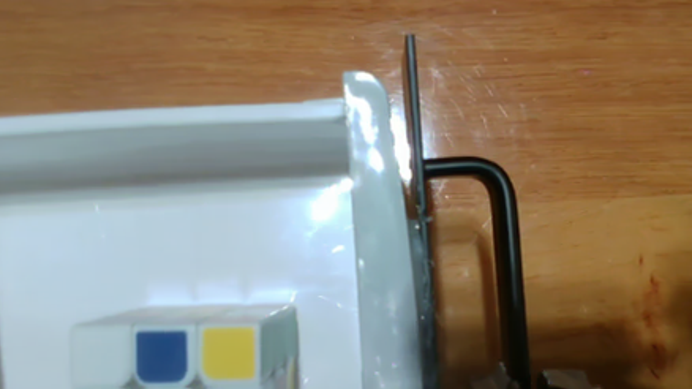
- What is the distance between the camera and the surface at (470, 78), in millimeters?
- roughly 367 mm
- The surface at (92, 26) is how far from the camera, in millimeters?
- roughly 388 mm
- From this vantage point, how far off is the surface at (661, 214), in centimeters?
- roughly 35.3 cm
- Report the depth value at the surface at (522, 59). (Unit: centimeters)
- roughly 36.5 cm
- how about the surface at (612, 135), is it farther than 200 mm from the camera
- yes
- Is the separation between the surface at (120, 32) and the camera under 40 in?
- yes
